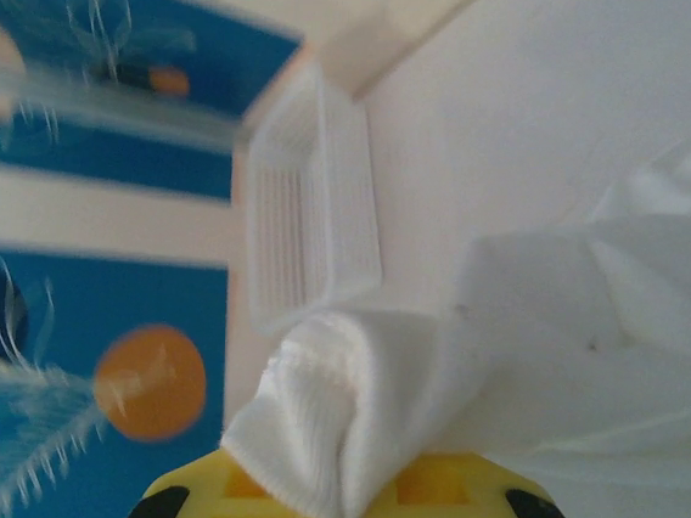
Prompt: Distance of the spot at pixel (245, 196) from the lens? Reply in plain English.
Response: In this image, the depth of the spot at pixel (245, 196) is roughly 843mm.

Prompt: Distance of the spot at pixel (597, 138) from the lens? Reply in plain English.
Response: In this image, the depth of the spot at pixel (597, 138) is roughly 399mm.

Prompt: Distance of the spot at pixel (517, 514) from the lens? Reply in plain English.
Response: In this image, the depth of the spot at pixel (517, 514) is roughly 58mm.

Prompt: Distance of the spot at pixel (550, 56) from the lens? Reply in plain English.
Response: In this image, the depth of the spot at pixel (550, 56) is roughly 448mm.

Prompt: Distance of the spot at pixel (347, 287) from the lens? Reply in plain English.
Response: In this image, the depth of the spot at pixel (347, 287) is roughly 575mm.

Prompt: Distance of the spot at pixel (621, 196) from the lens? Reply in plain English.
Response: In this image, the depth of the spot at pixel (621, 196) is roughly 368mm.

